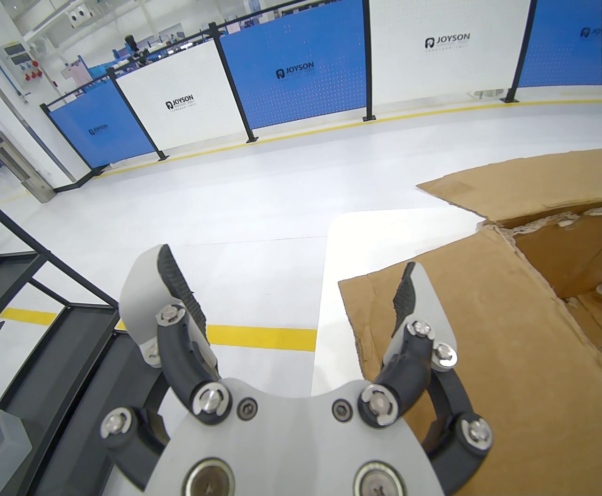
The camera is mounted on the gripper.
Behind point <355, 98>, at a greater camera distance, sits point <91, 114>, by 0.4 m.
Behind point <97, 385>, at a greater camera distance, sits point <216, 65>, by 1.3 m.
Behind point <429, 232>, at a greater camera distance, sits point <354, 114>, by 2.2 m.
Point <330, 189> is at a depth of 1.7 m.
